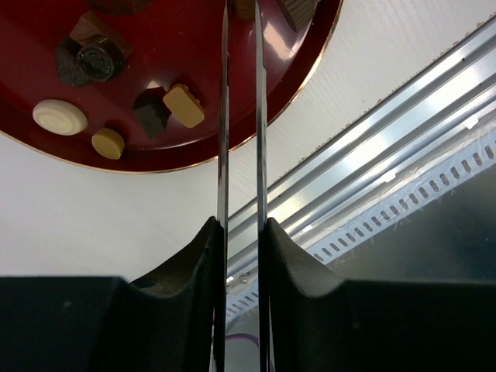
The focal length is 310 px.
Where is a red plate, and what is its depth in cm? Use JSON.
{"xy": [174, 35], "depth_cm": 21.7}
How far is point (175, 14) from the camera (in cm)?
21.0
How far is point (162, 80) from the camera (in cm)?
23.5
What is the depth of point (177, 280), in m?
0.07
